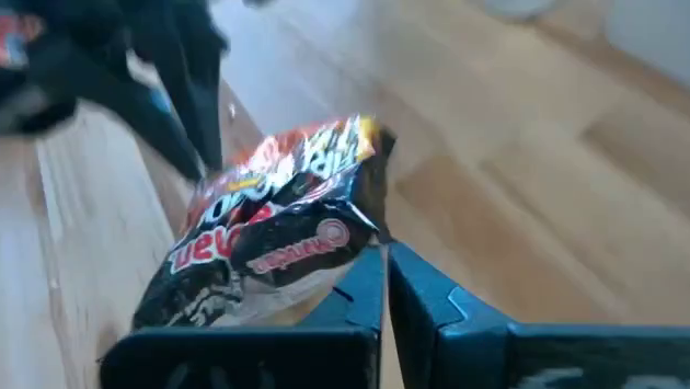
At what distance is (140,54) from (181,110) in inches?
1.16

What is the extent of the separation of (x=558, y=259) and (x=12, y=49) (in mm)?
264

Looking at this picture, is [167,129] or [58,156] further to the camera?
[58,156]

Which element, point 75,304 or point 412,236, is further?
point 75,304

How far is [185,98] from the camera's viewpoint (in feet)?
0.559

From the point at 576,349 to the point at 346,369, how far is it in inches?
0.90

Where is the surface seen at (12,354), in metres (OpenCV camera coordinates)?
(-0.218, 0.105, 0.235)

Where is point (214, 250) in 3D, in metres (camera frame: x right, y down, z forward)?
(-0.054, 0.023, 0.148)

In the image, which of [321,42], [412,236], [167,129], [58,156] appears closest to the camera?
[167,129]

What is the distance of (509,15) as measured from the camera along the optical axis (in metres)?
0.231

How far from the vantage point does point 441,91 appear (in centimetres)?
22.3

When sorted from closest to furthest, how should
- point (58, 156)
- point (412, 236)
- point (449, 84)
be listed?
1. point (412, 236)
2. point (449, 84)
3. point (58, 156)

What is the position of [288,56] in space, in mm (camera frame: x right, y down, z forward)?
(-43, -107, 275)

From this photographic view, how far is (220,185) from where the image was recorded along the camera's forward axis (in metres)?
0.171

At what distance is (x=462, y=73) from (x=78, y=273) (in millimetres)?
293

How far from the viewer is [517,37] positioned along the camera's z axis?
0.732 feet

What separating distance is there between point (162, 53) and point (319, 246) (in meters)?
0.115

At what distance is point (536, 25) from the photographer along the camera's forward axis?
8.78 inches

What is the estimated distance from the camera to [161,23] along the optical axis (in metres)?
0.159

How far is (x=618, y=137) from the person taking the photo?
181mm

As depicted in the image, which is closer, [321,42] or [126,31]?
[126,31]

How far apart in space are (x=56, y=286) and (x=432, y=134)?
275 mm

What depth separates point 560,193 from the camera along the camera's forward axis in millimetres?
179
